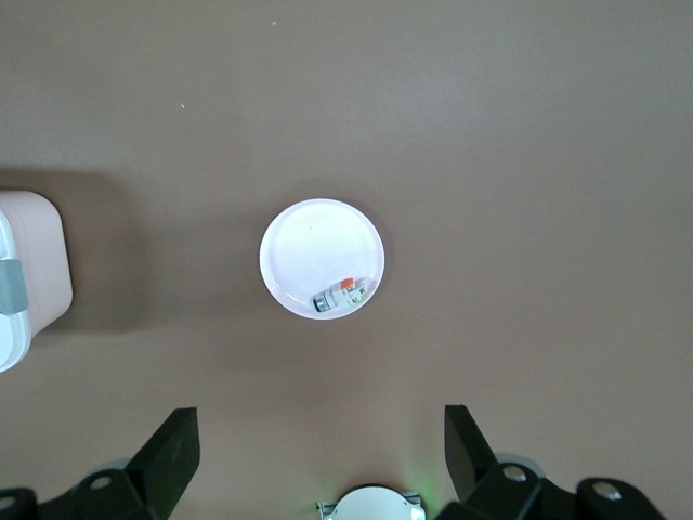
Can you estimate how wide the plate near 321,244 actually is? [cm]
18.4
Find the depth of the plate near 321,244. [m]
0.631
